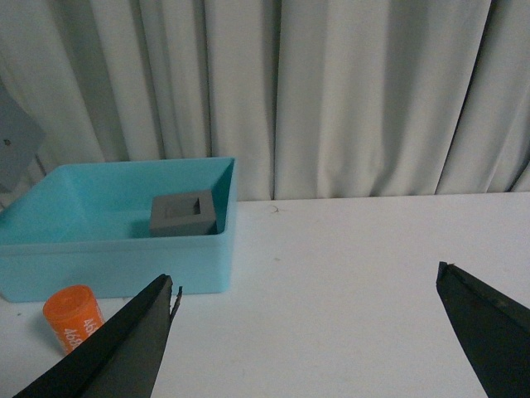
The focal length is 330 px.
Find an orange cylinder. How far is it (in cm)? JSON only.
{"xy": [73, 317], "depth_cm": 32.2}
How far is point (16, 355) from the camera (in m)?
0.376
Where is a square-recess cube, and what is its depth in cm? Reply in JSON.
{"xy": [184, 212], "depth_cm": 49.5}
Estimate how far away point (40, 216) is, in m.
0.522
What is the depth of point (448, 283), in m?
0.095
